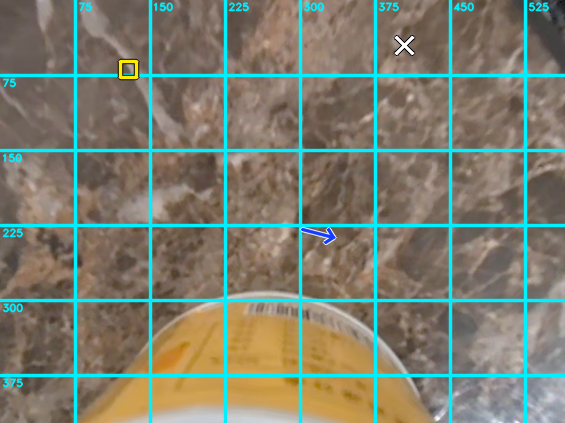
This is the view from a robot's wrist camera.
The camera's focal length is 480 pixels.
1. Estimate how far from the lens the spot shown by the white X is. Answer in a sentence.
I'd estimate 4.1 in.
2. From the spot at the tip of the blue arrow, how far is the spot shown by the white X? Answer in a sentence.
I'd say 1.5 in.
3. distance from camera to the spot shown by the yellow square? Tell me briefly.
Roughly 4.1 in from the viewpoint.
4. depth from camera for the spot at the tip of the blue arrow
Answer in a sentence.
The camera is 4.1 in from the spot at the tip of the blue arrow.
